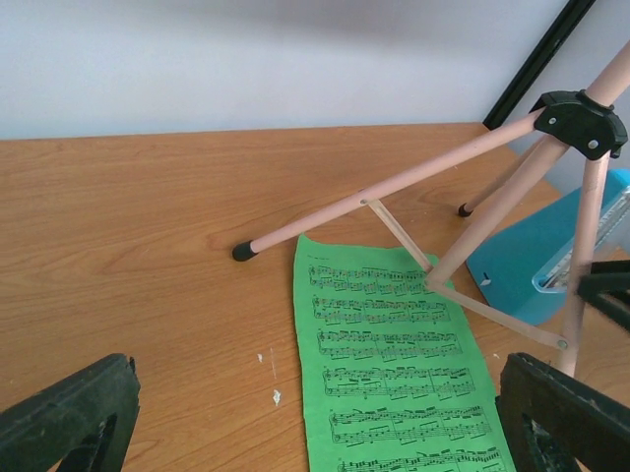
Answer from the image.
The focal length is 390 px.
Which side of the frame must the blue metronome near column 519, row 267 be shifted toward so it is in line with the gripper?
left
As seen in the frame, should the blue metronome near column 519, row 267 be carried up or down to reach the stand near column 578, row 120?
up
Left or right: in which direction does the stand near column 578, row 120 need to move to be horizontally centred, with the camera kept still?
left
Measured from the camera, is the blue metronome near column 519, row 267 farther or closer than the stand near column 578, row 120?
farther
